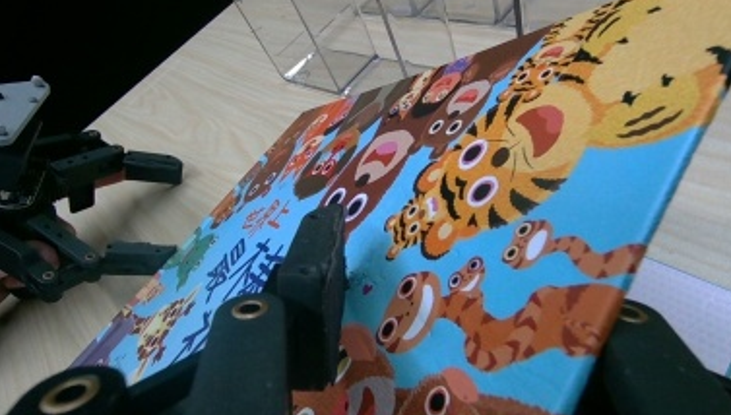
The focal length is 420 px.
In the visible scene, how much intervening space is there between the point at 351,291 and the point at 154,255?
0.21 m

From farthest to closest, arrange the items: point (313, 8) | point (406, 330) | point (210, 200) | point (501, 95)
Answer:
point (210, 200) > point (313, 8) > point (501, 95) > point (406, 330)

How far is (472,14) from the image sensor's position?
0.33 meters

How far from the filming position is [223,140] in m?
0.36

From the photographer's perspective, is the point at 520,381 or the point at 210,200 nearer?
the point at 520,381

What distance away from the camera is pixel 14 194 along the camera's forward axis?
0.25m

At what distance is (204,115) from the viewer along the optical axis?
1.309 feet

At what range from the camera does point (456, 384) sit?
0.220ft

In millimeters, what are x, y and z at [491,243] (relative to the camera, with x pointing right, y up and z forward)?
(24, -7, 79)

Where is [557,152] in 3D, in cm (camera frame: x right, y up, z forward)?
(3.7, 1.1, 8.1)

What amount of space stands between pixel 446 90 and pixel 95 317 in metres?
0.27

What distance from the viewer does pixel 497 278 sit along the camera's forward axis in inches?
2.89

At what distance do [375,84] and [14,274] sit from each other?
10.12 inches

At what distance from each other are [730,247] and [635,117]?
0.465 feet

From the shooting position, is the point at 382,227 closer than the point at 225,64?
Yes

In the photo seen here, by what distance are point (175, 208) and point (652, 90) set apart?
0.32 metres

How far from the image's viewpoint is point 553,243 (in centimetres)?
6.9

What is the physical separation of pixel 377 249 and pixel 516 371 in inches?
2.21

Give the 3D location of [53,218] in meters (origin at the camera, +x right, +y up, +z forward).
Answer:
(-0.203, -0.007, 0.277)

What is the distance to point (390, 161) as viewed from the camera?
155 millimetres

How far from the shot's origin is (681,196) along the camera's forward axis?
0.609ft

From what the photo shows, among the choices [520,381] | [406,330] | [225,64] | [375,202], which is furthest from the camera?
[225,64]

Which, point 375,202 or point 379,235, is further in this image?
point 375,202
